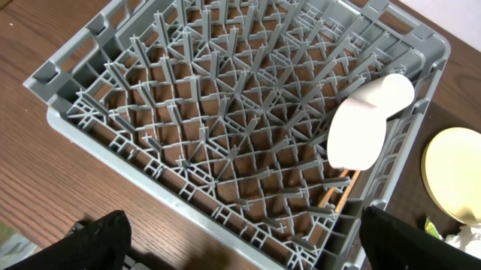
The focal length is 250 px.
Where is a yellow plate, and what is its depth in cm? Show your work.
Pixel: (452, 156)
Opposite edges: (450, 128), (450, 215)
Apparent size = 215 − 128 = 87 px
Real size ≈ 16.8 cm
Depth = focal length × real size / apparent size = 250 × 16.8 / 87 = 48.3 cm
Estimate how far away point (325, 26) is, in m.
0.51
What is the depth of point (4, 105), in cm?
38.9
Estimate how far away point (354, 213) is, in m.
0.38
